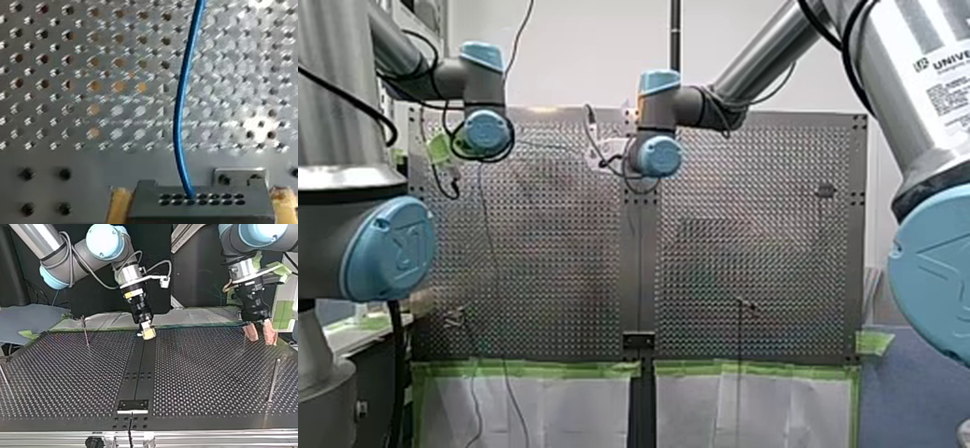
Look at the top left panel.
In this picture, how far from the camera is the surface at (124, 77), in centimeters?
37.6 centimeters or so.

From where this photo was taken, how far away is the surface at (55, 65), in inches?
That's 14.6 inches.

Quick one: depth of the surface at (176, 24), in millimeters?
I'd estimate 376 millimeters.

